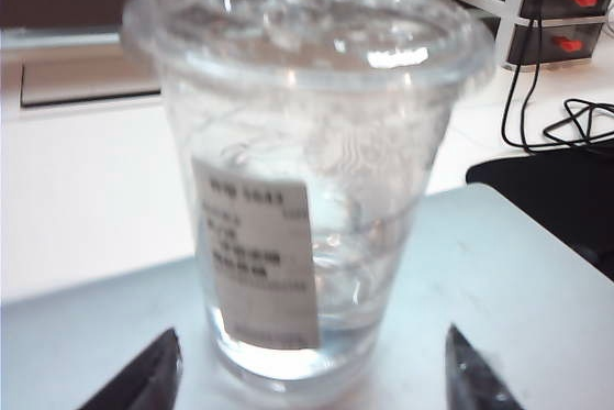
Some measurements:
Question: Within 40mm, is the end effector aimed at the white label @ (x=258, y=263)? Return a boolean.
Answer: true

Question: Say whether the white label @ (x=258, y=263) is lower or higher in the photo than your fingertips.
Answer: higher

